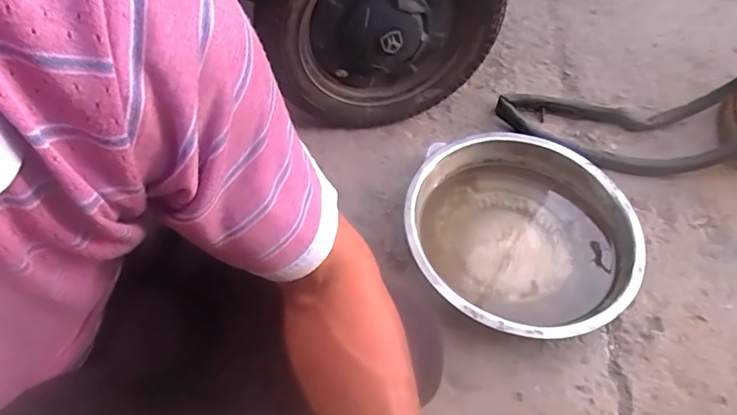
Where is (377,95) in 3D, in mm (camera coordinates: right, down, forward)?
(19, -231, 1011)

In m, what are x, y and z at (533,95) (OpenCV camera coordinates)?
(0.371, -0.251, 1.107)

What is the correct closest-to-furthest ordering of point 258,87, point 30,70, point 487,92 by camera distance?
point 30,70, point 258,87, point 487,92

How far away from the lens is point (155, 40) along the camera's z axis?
0.212 meters

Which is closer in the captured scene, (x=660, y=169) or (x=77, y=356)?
(x=77, y=356)

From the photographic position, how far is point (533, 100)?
1.117 m

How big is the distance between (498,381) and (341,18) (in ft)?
2.136

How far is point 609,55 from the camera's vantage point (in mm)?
1268

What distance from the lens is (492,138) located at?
0.907 m

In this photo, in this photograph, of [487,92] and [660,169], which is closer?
[660,169]

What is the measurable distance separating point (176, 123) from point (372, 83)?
2.599 feet

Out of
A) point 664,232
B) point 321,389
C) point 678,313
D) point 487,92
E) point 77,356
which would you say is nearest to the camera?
point 321,389

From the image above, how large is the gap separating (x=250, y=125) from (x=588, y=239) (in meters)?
0.746

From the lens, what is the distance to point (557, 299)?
0.796m

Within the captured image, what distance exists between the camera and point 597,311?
2.368ft

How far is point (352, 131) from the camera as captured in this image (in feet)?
3.468

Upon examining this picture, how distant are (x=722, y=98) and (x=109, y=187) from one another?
129.6 cm

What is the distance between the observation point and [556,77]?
1220mm

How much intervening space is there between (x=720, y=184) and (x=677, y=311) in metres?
0.343

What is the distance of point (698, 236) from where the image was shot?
3.092 ft

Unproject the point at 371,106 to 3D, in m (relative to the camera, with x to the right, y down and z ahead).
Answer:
(0.006, -0.208, 1.015)

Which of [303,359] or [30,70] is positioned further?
[303,359]

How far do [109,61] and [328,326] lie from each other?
0.242 meters
